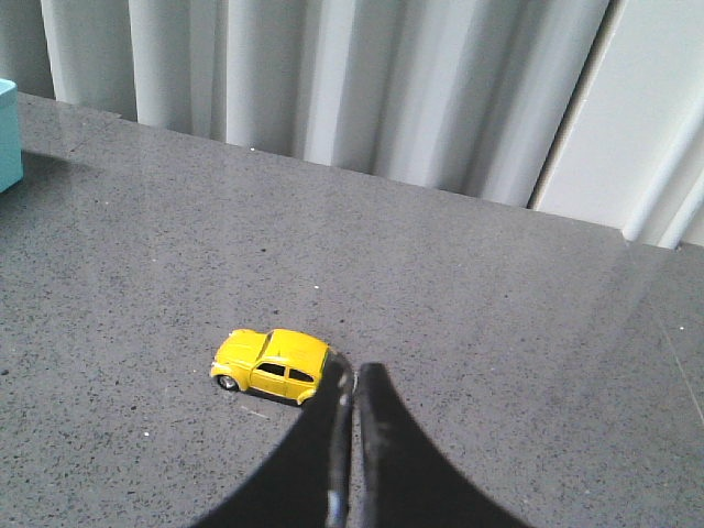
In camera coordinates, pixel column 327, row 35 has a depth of 64.0 cm.
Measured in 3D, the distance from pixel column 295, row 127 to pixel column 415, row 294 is 33.2 cm.
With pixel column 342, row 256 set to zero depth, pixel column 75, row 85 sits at 16.8 cm.
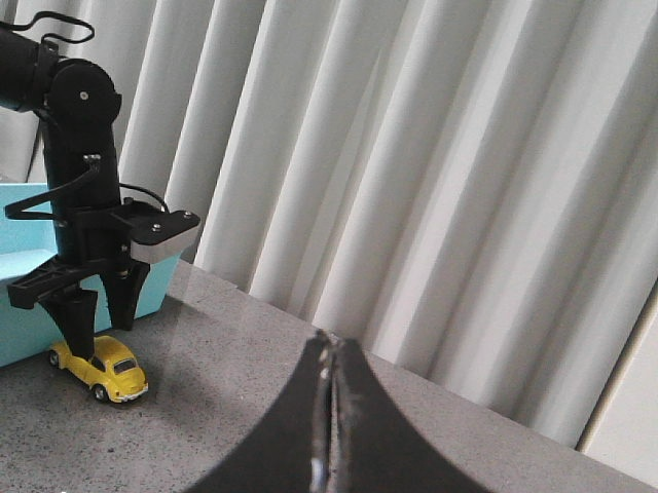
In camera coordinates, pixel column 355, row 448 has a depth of 7.1 cm.
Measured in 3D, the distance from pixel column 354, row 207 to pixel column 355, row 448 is 71.4 cm.
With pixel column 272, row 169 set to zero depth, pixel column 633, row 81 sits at -23.9 cm.
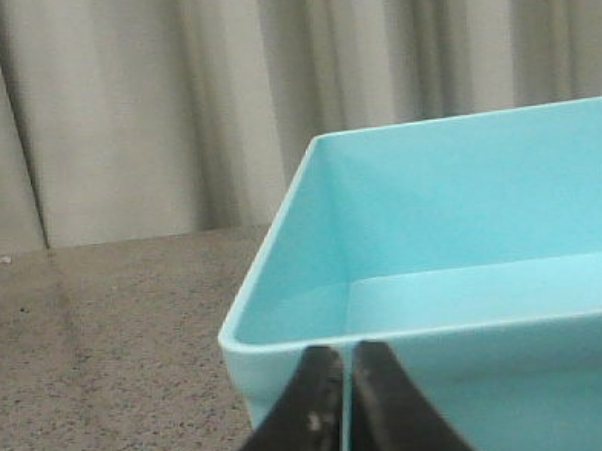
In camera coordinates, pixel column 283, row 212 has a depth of 29.7 cm.
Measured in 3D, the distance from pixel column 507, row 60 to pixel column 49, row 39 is 38.4 cm.
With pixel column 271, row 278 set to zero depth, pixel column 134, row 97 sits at 40.3 cm.
